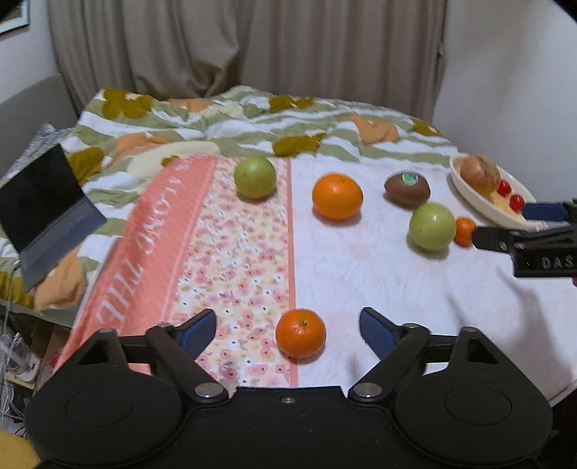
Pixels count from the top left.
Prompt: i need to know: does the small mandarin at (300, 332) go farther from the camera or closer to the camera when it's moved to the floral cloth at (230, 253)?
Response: farther

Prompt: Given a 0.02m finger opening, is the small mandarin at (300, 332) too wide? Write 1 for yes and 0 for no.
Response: 1

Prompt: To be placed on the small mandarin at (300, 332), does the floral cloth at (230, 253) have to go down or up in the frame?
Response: down

